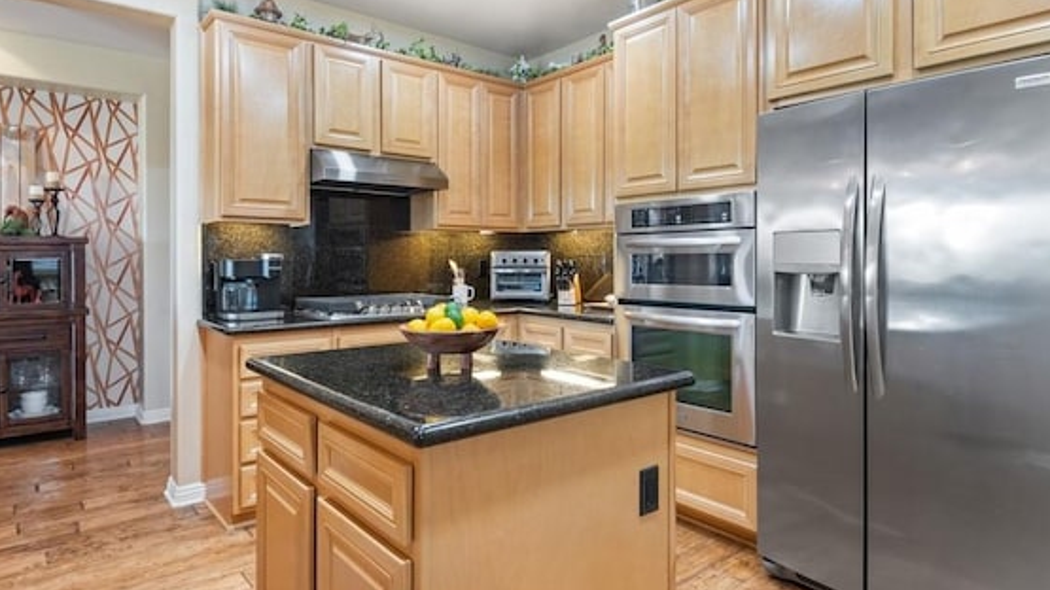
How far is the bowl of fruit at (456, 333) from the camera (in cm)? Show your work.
Endpoints: (427, 368), (499, 320)
Physical size ≈ 22.4 cm
Size in the image = √((499 - 427)² + (368 - 320)²) = 87 px
Focal length ≈ 620 px
Depth = focal length × physical size / size in the image = 620 × 22.4 / 87 = 159.6 cm
